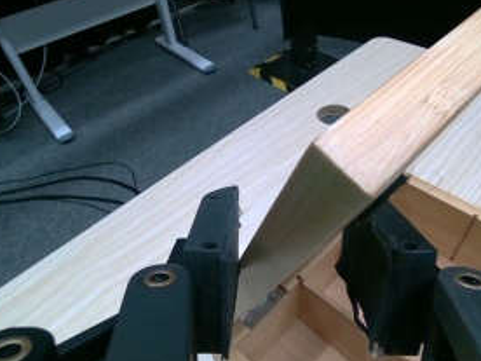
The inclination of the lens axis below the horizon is 44 degrees.
